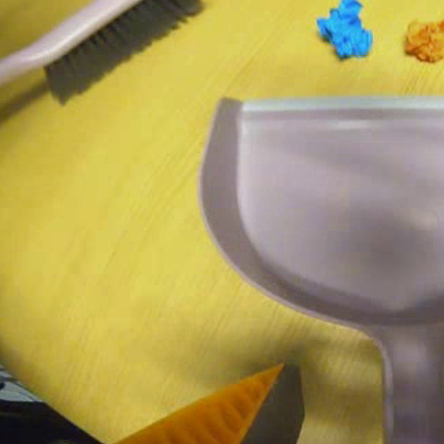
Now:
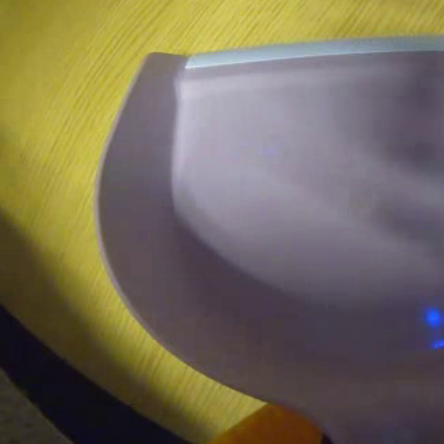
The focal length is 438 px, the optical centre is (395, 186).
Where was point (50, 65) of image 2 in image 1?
[92, 173]
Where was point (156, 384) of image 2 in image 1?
out of view
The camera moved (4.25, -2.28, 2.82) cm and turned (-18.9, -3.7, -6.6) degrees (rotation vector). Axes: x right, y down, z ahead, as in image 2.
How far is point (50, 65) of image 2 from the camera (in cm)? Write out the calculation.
Match in image 1: (92, 173)
Lens distortion: too large to triangulate
Depth by eye ≈ 20.7 cm
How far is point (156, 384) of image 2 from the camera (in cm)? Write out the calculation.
Match in image 1: out of view, so can't triangulate
Depth by eye ≈ 18.5 cm
